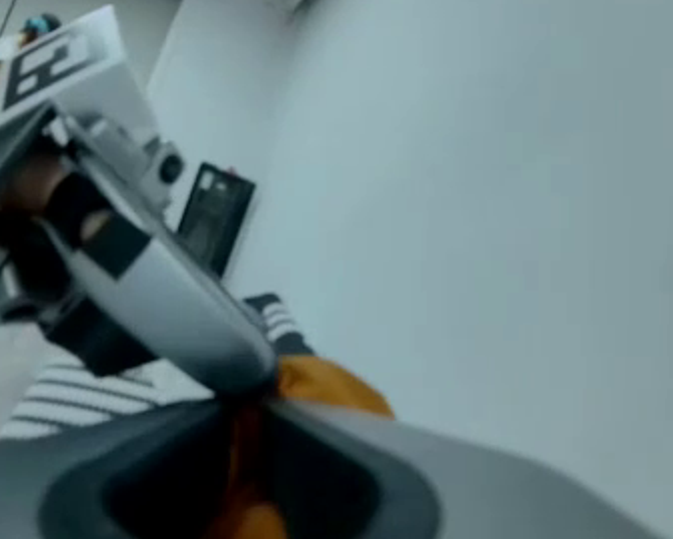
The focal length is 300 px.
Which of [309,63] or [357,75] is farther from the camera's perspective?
[309,63]

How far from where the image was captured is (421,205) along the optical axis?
62.9 centimetres

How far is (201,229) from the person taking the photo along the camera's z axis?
1.81 m

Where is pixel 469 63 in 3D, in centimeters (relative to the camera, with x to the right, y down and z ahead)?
(31.0, -42.4, 57.8)

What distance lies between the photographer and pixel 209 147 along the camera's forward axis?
2188mm

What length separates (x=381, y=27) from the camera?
977 mm

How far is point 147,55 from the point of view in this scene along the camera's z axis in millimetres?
1874

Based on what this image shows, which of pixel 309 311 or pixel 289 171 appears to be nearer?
pixel 309 311

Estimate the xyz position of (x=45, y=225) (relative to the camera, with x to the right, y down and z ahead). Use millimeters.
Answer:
(-108, -16, 77)

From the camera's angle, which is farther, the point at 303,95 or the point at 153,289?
the point at 303,95

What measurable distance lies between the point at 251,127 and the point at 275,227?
4.627 ft

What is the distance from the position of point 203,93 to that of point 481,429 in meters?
2.68

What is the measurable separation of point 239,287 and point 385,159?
1.04 metres

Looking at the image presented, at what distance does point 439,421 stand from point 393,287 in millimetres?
269

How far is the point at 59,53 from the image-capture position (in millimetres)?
76

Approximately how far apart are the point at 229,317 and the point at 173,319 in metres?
0.02

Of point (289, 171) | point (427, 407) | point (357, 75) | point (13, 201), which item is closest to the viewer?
point (13, 201)

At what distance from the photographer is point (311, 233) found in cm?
102.8

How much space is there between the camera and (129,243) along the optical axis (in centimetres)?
7.5

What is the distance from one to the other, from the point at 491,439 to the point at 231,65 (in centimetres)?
279.2

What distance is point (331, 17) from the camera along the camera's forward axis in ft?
5.01

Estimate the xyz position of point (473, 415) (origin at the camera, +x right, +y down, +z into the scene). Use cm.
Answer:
(20.1, 20.2, 41.5)

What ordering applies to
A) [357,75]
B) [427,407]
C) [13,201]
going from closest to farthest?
[13,201], [427,407], [357,75]
